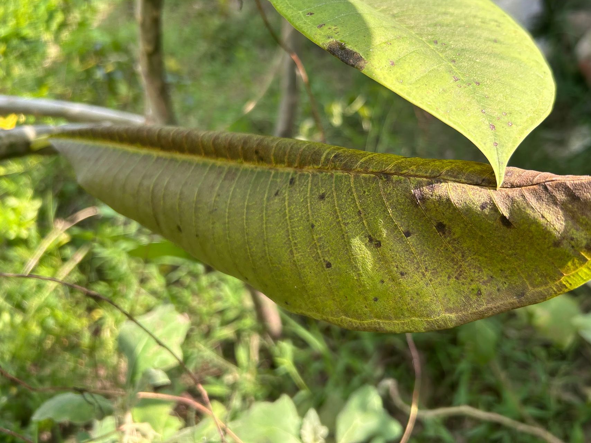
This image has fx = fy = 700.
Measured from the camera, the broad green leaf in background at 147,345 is 62.5 centimeters away.
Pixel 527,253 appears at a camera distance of 39.5 centimeters.
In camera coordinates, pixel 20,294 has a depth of 95.5 centimeters.
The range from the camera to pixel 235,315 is 98.4 centimeters.
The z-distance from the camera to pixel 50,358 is 89.0 centimeters.
